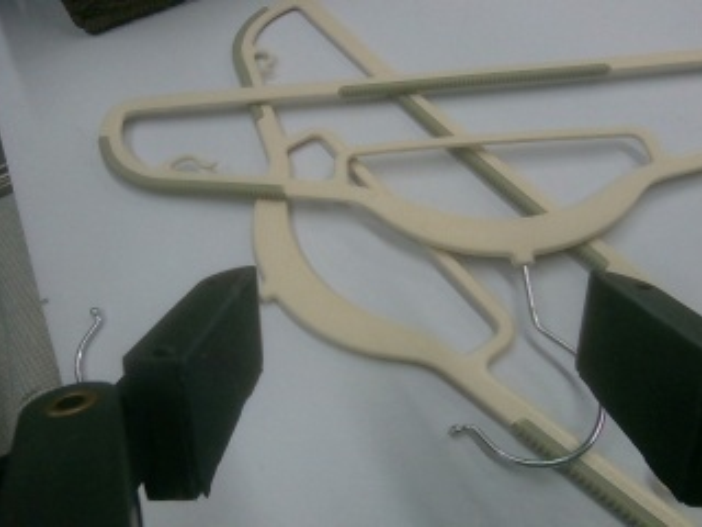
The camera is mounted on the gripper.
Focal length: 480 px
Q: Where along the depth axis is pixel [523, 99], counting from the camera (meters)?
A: 0.257 m.
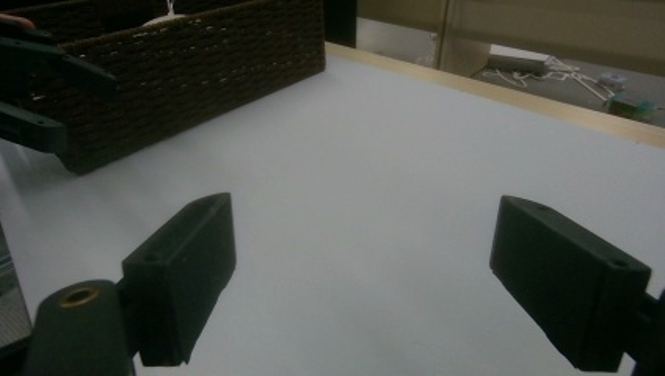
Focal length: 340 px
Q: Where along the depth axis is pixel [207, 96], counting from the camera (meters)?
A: 0.411 m.
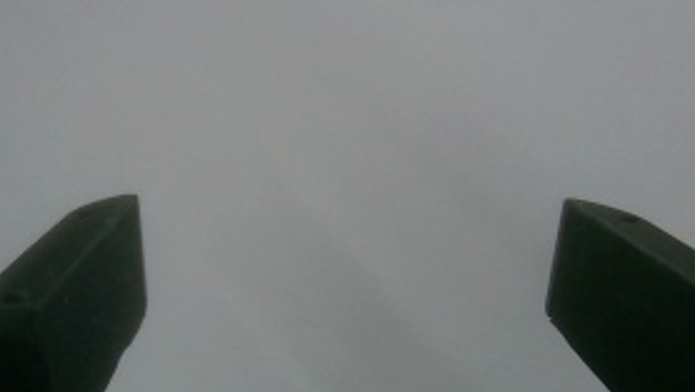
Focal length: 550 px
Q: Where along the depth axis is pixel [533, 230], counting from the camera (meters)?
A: 0.241 m.
